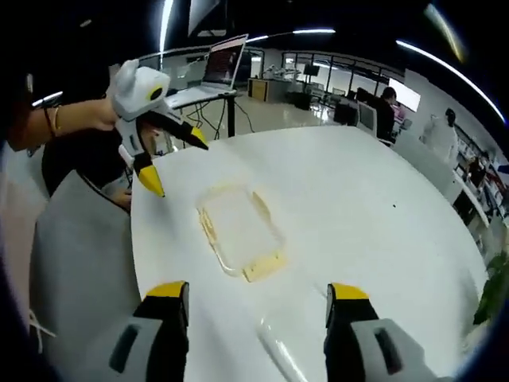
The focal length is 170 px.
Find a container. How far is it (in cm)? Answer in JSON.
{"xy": [238, 229], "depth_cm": 27.7}
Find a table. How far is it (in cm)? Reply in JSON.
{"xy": [358, 199], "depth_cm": 35.6}
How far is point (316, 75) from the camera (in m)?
3.170
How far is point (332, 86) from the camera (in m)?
3.767
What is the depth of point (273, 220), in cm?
29.7
